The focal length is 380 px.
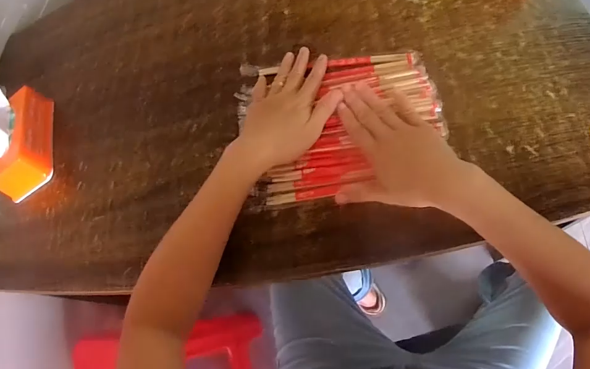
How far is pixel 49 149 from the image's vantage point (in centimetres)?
52.0

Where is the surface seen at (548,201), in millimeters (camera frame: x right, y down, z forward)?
(252, 22, 321)

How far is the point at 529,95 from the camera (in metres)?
0.375

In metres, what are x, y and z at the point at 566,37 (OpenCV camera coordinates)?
(0.357, -0.198, 0.386)

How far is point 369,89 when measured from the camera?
0.397 meters

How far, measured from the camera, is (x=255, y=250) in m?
0.397

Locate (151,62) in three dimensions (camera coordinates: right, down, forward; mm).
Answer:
(-221, -173, 519)

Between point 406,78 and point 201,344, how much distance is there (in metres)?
0.845

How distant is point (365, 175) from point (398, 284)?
30.25 inches

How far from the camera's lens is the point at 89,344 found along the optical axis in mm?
724

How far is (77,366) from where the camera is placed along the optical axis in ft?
2.285

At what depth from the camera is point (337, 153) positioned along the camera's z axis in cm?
40.2

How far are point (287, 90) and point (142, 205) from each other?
0.739ft

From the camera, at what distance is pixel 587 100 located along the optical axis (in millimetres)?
351

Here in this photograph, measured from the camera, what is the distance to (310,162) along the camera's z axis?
0.403 metres
